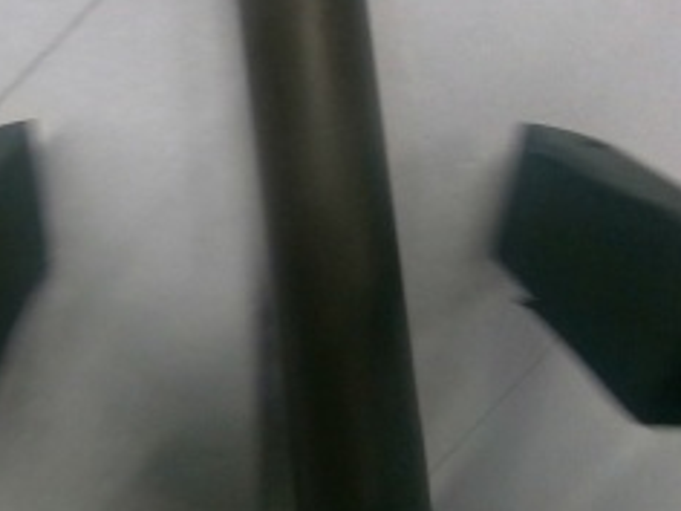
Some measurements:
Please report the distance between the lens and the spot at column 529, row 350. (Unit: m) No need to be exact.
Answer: 0.11 metres
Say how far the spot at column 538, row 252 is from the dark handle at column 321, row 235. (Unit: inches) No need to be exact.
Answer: 1 inch
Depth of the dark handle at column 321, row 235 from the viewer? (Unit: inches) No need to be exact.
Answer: 3 inches
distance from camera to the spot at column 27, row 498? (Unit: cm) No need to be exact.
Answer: 10 centimetres
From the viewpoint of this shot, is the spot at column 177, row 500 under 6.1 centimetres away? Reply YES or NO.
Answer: NO
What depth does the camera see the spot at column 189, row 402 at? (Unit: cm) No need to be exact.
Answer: 10 centimetres
